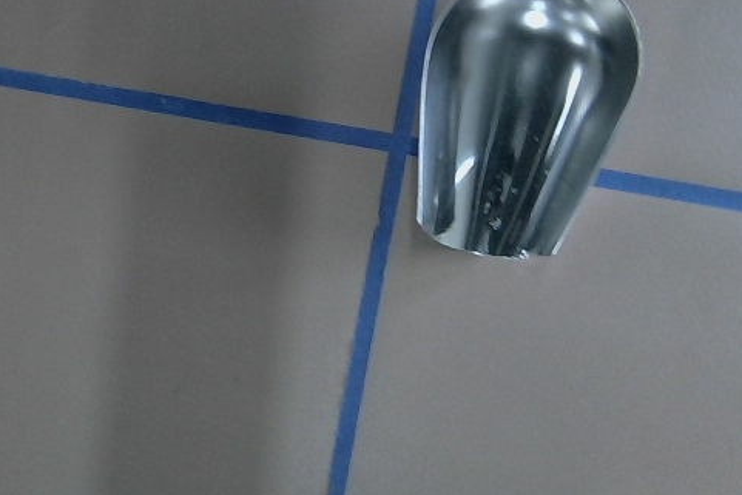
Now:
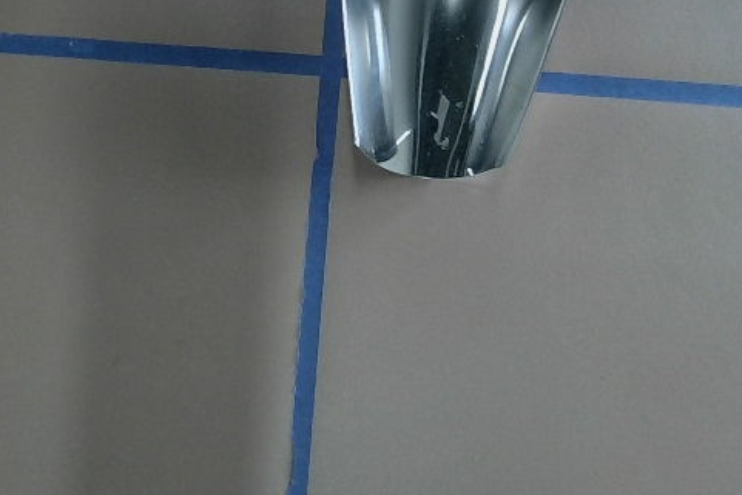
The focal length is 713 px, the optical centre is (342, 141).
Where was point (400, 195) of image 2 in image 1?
[450, 267]
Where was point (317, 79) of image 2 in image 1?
[385, 154]
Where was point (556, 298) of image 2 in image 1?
[585, 374]
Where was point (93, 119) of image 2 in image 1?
[176, 169]
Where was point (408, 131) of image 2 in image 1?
[465, 211]
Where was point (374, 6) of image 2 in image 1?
[448, 99]
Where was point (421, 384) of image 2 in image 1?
[454, 441]
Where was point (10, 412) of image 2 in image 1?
[75, 428]
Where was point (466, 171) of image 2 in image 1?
[515, 252]
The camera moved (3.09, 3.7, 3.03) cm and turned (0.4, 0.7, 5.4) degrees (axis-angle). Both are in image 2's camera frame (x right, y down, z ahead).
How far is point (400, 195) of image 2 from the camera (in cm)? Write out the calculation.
Same point in image 1: (450, 267)
Lens distortion: small
Corrected for the turn = (450, 267) rotated by (-0.4, -0.7, -5.4) degrees = (453, 262)
Disparity in y = 262 - 195 = 67 px
Pixels from centre = 262 - 141 = 121 px
Depth = (focal length * move down - pixels from centre * move ahead) / disparity = (713 * 3.7 - 121 * 3.03) / 67 = (2638.1 - 366.63) / 67 = 2271.47 / 67 = 33.9 cm
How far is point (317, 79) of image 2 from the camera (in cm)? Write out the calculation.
Same point in image 1: (385, 154)
Lens distortion: small
Corrected for the turn = (385, 154) rotated by (-0.4, -0.7, -5.4) degrees = (378, 155)
Disparity in y = 155 - 79 = 76 px
Pixels from centre = 155 - 141 = 14 px
Depth = (focal length * move down - pixels from centre * move ahead) / disparity = (713 * 3.7 - 14 * 3.03) / 76 = (2638.1 - 42.42) / 76 = 2595.68 / 76 = 34.2 cm
